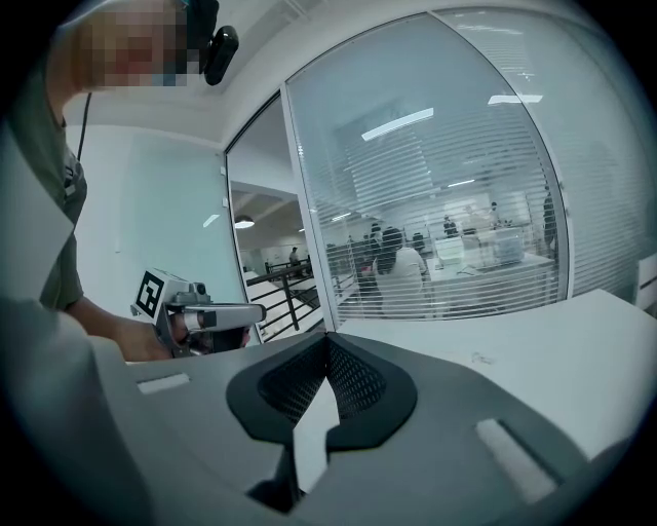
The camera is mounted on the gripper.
Could you check which is nearer to the camera, the point at (413, 207) or the point at (301, 322)? -> the point at (413, 207)
Does the point at (202, 273) appear deeper in the image than the point at (382, 227)? -> yes
Give me the range from the camera to the point at (337, 140). -> 0.649 m
Estimate depth: the point at (408, 245). -> 0.570 m
